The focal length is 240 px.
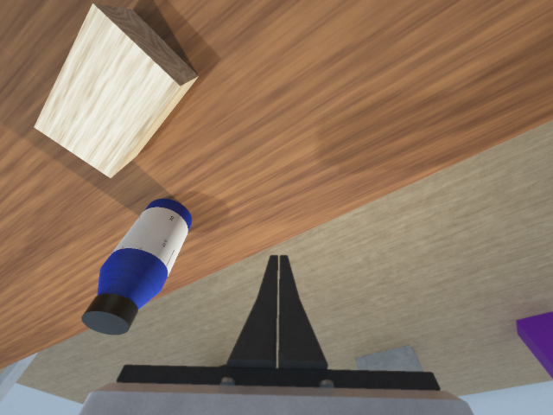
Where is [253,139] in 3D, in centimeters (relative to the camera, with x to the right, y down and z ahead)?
(-2.0, -5.8, 20.7)

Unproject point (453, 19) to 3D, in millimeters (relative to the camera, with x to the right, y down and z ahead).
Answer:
(116, -123, 159)

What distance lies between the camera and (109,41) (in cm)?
13.3

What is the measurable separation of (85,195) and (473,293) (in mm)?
2447

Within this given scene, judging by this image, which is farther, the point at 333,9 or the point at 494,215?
the point at 494,215

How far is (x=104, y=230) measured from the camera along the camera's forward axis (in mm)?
269

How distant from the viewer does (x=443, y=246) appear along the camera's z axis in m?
1.575

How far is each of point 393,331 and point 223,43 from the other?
2623 mm

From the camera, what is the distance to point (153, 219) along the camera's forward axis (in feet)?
0.712

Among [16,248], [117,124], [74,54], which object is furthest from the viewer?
[16,248]

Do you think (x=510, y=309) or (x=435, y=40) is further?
(x=510, y=309)

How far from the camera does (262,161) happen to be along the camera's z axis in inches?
8.62

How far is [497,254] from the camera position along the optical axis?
1.612 meters

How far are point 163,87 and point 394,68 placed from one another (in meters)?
0.159

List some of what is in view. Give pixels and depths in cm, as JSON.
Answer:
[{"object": "block", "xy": [113, 89], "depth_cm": 14.7}, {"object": "bottle", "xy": [138, 266], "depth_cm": 17.9}]

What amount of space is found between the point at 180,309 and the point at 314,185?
2.168 m

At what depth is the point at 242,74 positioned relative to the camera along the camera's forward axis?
0.587ft

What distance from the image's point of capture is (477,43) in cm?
16.7
